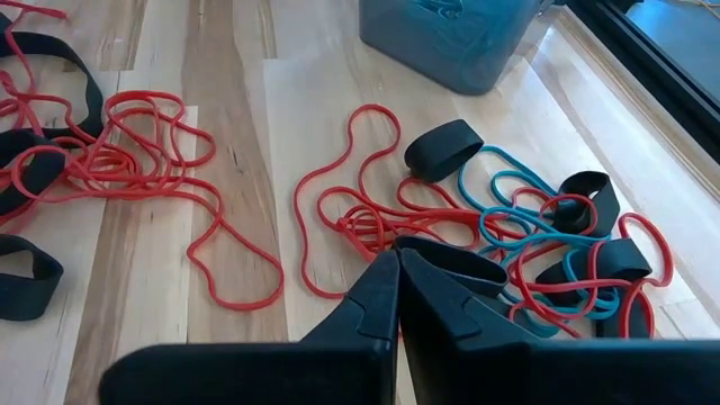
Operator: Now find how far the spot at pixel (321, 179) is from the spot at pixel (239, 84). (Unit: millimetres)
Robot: 101 mm
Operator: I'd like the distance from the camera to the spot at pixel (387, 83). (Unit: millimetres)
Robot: 274 mm
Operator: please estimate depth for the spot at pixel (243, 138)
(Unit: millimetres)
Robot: 227 mm
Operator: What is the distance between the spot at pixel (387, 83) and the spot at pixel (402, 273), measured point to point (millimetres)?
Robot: 216 mm
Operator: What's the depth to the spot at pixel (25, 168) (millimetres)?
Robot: 175 mm
